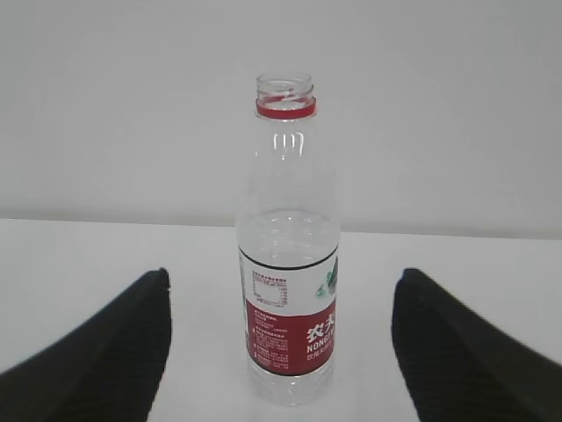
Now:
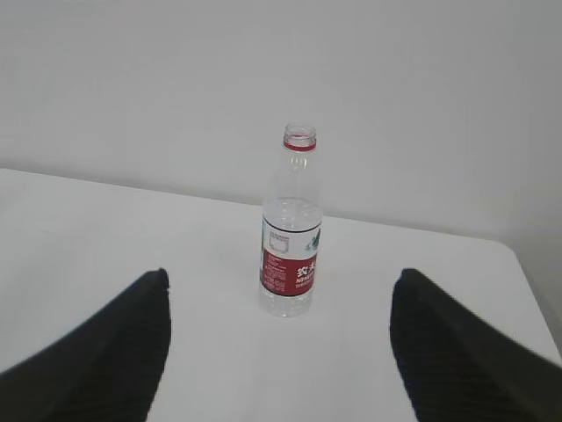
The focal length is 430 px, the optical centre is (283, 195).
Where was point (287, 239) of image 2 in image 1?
[284, 282]
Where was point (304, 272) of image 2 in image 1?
[318, 334]
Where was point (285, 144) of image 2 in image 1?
[260, 110]
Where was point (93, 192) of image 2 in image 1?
[14, 237]
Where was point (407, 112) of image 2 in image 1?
[436, 74]
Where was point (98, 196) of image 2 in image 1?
[20, 241]
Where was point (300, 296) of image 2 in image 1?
[315, 373]
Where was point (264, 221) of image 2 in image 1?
[242, 254]
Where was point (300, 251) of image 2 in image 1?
[308, 299]
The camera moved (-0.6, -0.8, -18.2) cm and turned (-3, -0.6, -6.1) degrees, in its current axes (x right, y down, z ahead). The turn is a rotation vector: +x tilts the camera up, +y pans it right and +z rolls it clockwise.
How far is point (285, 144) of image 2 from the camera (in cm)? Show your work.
Match in image 1: (260, 110)
Lens distortion: small
With the camera's turn undone = (260, 110) rotated by (3, 0.6, 6.1) degrees = (275, 85)
Parallax in y = 85 − 144 = -59 px
Pixels from centre = 85 − 195 = -110 px
Depth = (focal length × move down − pixels from centre × move ahead) / parallax = (430 × (-0.8) − (-110) × (-18.2)) / (-59) = (-344 − 2002) / (-59) = -2346 / (-59) = 39.8 cm
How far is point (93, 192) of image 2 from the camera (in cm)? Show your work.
Match in image 1: (14, 237)
Lens distortion: small
With the camera's turn undone = (14, 237) rotated by (3, 0.6, 6.1) degrees = (19, 186)
Parallax in x = 19 − 93 = -74 px
Pixels from centre = 19 − 283 = -264 px
Depth = (focal length × move right − pixels from centre × move ahead) / parallax = (430 × (-0.6) − (-264) × (-18.2)) / (-74) = (-258 − 4804.8) / (-74) = -5062.8 / (-74) = 68.4 cm
